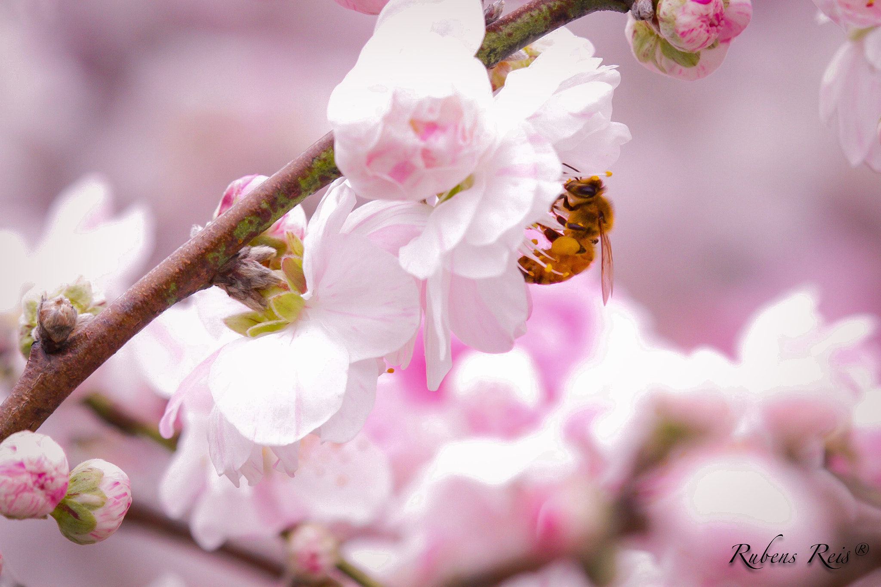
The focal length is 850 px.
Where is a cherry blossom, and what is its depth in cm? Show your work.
Pixel: (307, 351)
Edge pixels: (217, 470), (387, 232)
Size in pixels = √((387 - 217)² + (470 - 232)²) = 292 px
Actual size ≈ 2.8 cm
Depth = focal length × actual size / size in pixels = 850 × 2.8 / 292 = 8.2 cm
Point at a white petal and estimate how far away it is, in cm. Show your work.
Pixel: (280, 383)
Edge pixels: (217, 404), (347, 360)
Size in pixels = √((347 - 217)² + (404 - 360)²) = 137 px
Actual size ≈ 1.3 cm
Depth = focal length × actual size / size in pixels = 850 × 1.3 / 137 = 8.1 cm
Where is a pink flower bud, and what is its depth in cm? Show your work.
Pixel: (670, 54)
Edge pixels: (625, 34), (717, 68)
Size in pixels = √((717 - 625)² + (68 - 34)²) = 98 px
Actual size ≈ 1.1 cm
Depth = focal length × actual size / size in pixels = 850 × 1.1 / 98 = 9.5 cm
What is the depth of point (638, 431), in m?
0.142
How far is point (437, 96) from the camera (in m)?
0.073
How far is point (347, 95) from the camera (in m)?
0.074
